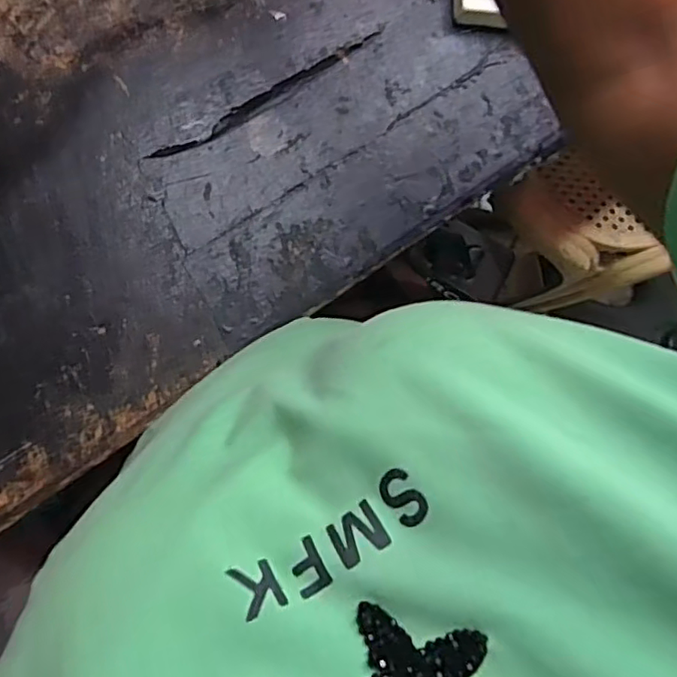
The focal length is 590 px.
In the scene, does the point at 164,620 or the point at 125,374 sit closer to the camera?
the point at 164,620

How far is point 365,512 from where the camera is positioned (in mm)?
204

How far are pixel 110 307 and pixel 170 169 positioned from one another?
0.350 feet

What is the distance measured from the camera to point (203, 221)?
39.4cm

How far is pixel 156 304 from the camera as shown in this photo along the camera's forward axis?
0.383 metres

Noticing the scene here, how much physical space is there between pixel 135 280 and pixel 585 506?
11.68 inches

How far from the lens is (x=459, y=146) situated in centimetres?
44.2

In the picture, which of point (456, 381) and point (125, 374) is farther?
point (125, 374)

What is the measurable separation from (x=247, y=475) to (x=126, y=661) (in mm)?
67

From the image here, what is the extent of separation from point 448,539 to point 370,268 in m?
0.256

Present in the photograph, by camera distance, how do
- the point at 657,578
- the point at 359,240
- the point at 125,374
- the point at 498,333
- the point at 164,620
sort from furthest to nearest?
the point at 359,240, the point at 125,374, the point at 498,333, the point at 164,620, the point at 657,578

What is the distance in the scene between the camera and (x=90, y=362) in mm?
372

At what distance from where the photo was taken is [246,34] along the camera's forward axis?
411 millimetres

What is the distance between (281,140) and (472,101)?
152 millimetres

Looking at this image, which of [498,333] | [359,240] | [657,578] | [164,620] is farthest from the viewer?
[359,240]

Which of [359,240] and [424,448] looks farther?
[359,240]

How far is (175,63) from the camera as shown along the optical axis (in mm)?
399

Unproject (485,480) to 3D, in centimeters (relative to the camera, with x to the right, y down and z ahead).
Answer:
(3.9, 3.7, 19.0)

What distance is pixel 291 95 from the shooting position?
1.354 feet

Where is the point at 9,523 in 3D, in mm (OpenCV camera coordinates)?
(-206, 113, 360)

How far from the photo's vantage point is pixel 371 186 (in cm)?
42.4

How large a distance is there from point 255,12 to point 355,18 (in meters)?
0.079

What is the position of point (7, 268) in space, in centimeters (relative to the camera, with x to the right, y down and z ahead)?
(-22.6, -4.7, 36.3)
